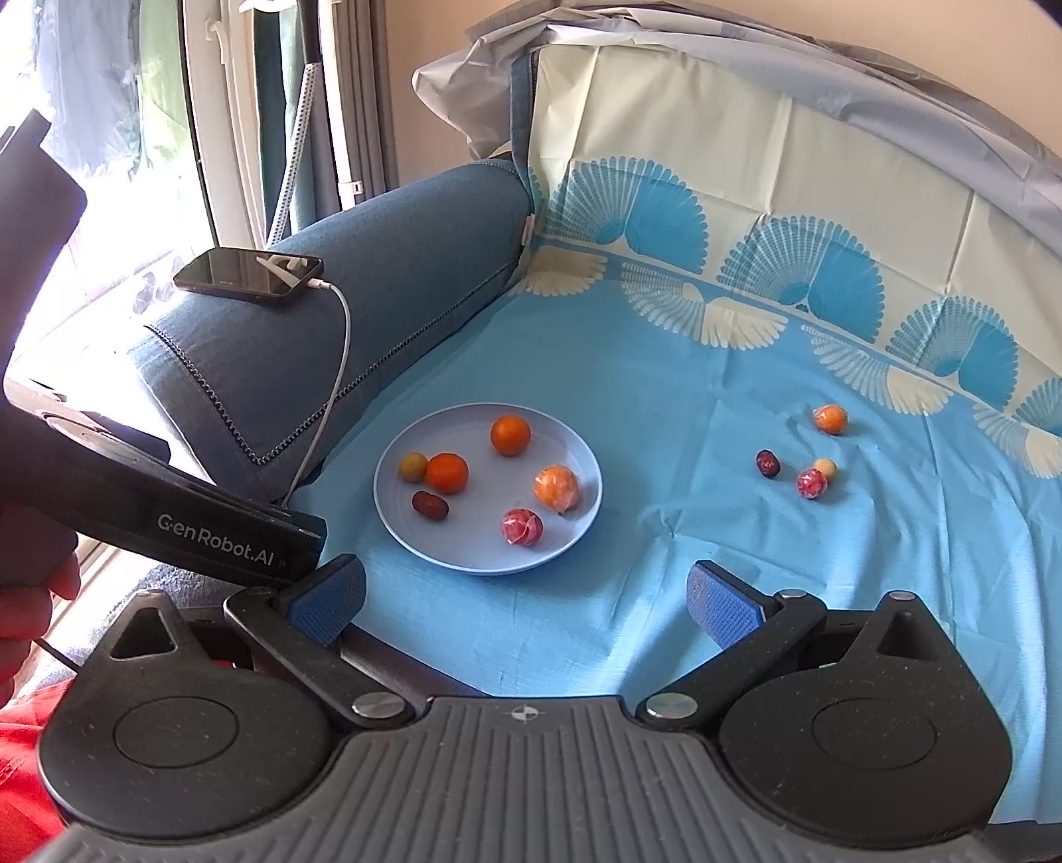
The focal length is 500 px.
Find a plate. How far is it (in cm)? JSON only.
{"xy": [466, 540], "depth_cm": 40.9}
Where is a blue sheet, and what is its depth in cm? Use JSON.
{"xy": [927, 508], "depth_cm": 43.3}
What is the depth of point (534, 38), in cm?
61.9
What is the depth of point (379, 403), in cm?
51.8
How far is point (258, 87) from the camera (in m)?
0.72
